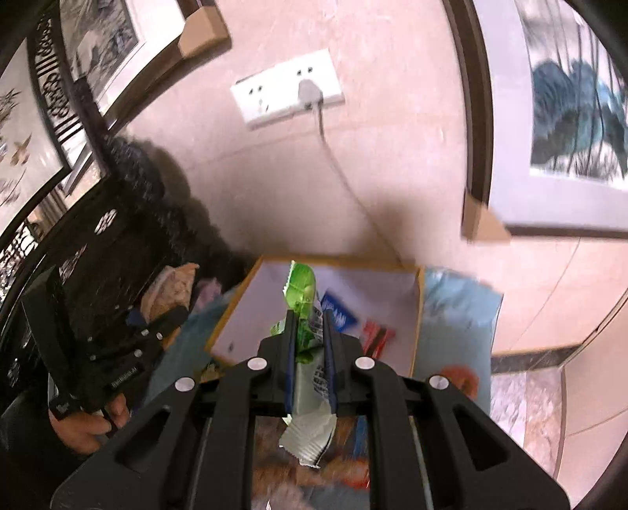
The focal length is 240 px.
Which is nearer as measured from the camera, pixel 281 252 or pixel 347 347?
pixel 347 347

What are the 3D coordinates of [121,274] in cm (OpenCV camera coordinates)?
(-44.6, 4.2, 43.7)

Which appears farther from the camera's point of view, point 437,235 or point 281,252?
point 281,252

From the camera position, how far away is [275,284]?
0.537 m

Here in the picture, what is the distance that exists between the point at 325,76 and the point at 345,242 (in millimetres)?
323

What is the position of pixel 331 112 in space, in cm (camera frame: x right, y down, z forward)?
(3.0, -21.3, 31.0)

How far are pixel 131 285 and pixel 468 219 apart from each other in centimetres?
71.8

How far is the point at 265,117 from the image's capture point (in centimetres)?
33.8

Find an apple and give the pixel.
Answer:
[459, 380]

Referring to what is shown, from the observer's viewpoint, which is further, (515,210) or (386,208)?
(386,208)

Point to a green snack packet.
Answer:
(300,286)

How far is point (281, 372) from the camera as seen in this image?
0.252 ft

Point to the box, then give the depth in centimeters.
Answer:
[251,314], 47.1 centimeters

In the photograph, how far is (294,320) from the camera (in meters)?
0.111

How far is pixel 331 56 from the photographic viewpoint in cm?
24.4

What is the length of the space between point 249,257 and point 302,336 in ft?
1.809

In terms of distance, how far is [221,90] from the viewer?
12.42 inches

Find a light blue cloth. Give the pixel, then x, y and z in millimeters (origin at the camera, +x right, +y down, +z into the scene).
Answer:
(455, 314), at (269, 107, 384)

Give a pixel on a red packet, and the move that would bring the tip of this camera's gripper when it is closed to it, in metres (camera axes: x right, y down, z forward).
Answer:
(376, 334), offset (0.115, 0.101, 0.274)

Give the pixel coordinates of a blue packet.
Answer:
(339, 314)

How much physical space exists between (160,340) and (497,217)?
458 millimetres

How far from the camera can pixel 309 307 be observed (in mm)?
122

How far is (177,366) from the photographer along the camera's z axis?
480mm
